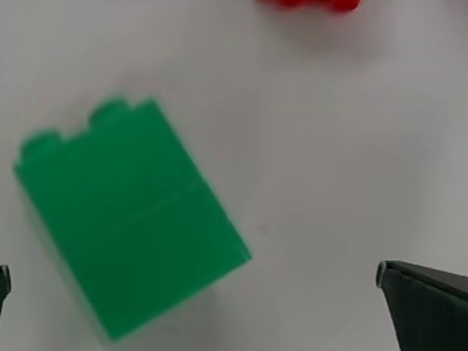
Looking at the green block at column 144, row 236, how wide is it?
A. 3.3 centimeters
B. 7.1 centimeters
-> A.
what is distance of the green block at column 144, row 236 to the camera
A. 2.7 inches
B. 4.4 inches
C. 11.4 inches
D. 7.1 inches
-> B.
